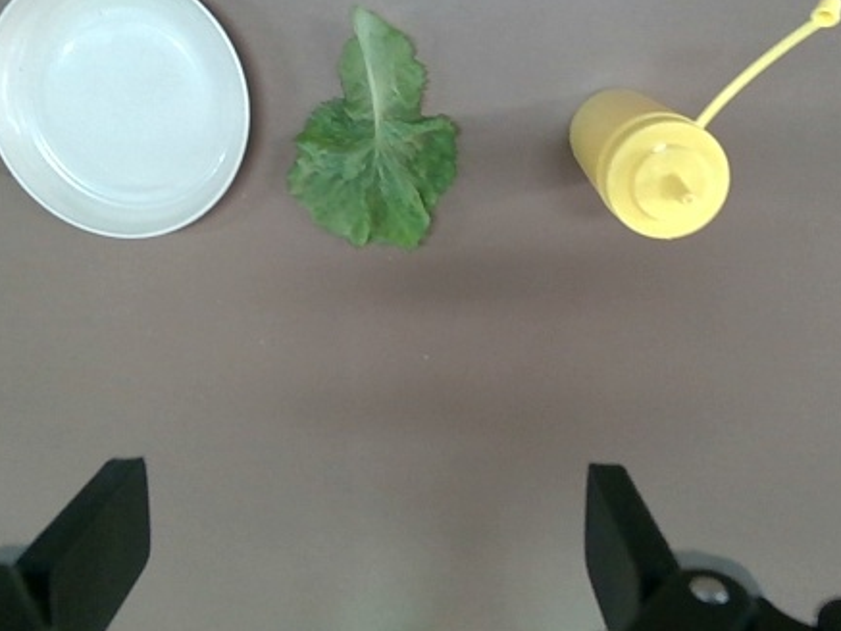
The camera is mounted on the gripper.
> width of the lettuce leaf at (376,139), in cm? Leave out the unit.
11.0
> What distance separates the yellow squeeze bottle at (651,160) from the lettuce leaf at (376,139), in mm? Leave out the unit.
220
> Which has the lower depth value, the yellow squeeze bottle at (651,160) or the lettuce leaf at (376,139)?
yellow squeeze bottle
